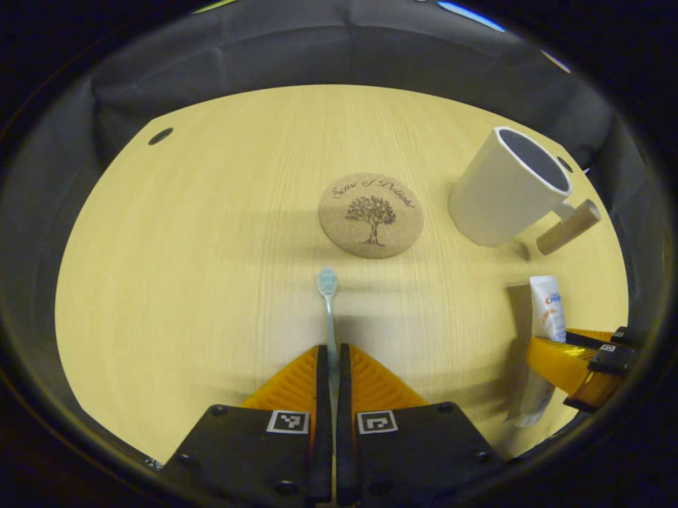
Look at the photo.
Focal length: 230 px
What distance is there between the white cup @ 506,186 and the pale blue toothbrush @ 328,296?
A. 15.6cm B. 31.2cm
A. 15.6cm
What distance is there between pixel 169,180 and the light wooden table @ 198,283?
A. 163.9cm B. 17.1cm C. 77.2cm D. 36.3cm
B. 17.1cm
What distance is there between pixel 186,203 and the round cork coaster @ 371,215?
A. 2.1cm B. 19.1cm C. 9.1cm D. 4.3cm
B. 19.1cm
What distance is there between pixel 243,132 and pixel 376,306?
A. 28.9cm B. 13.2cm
A. 28.9cm
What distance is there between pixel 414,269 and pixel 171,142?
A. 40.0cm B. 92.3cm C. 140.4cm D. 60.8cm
A. 40.0cm
